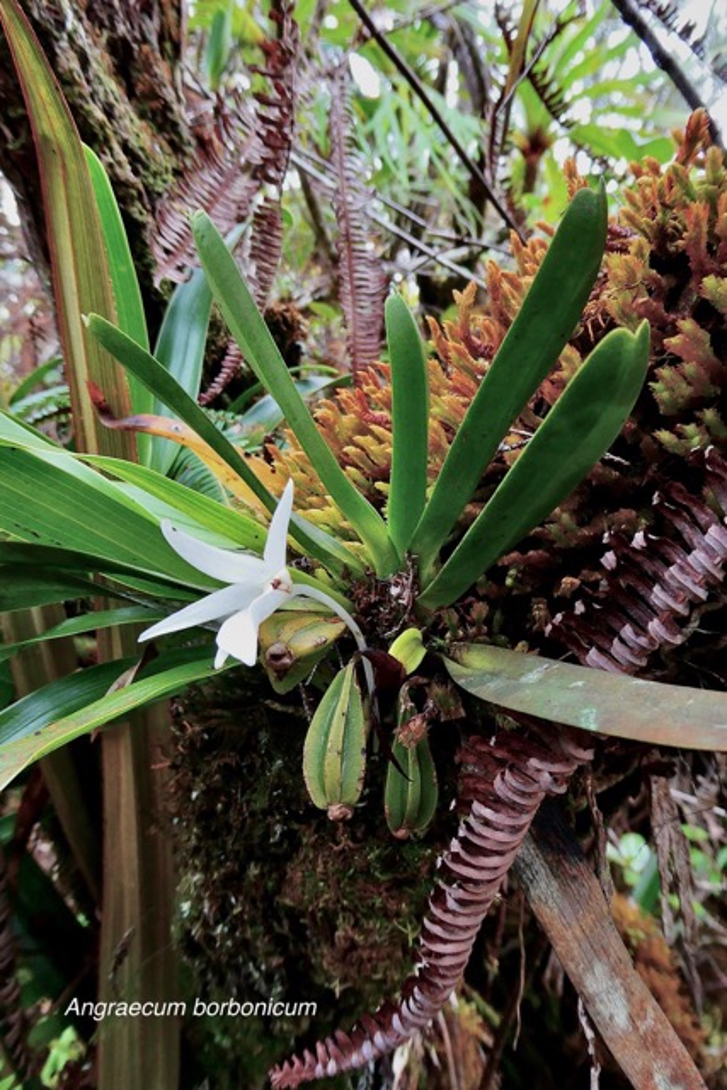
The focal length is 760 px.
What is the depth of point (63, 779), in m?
0.27
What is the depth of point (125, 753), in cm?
24.6
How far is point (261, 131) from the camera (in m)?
0.31
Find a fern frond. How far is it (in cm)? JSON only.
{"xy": [354, 239], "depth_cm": 33.1}
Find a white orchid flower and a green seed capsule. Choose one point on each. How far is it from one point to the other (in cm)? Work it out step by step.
White orchid flower: at (244, 588), depth ≈ 14.2 cm
Green seed capsule: at (337, 748), depth ≈ 15.5 cm
Gap in the image plane ≈ 3.8 cm
Depth gap = 15.5 − 14.2 = 1.3 cm
Straight-line distance = √(gap in the image plane² + depth gap²) = √(3.8² + 1.3²) = 4.0 cm
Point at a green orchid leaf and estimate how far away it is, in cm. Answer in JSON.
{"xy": [518, 365], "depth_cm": 14.0}
